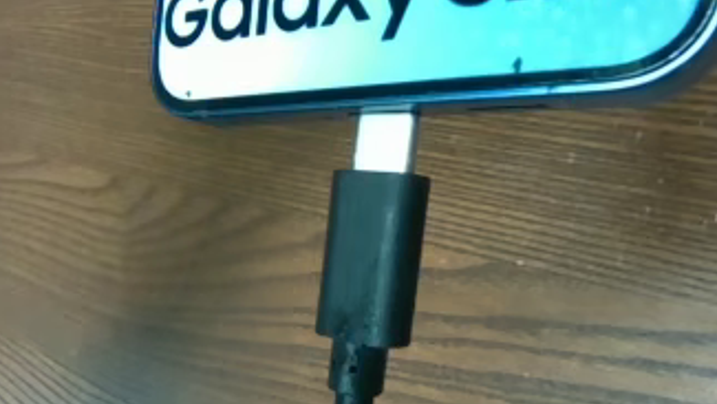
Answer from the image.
What is the distance between the camera and the surface at 100,290 (centimetres)? Tell me briefly.

It's 41.9 centimeters away.

i need the depth for the surface at 486,268
I need it in centimetres. Tell me briefly.

It's about 27.5 centimeters away.

Depth reading at the surface at 182,274 (centimetres)? Tell me briefly.

Around 37.9 centimeters.

What distance is the surface at 197,321 from the camera at (centimetres)? Tell me briefly.

The depth is 36.5 centimeters.

From the camera, how far is the surface at 389,29 (centimetres)? Tell me briefly.

About 8.2 centimeters from the camera.

Tell me which of the surface at 175,283 and the surface at 376,118 sits nearer to the lens. Tell me briefly.

The surface at 376,118, I think.

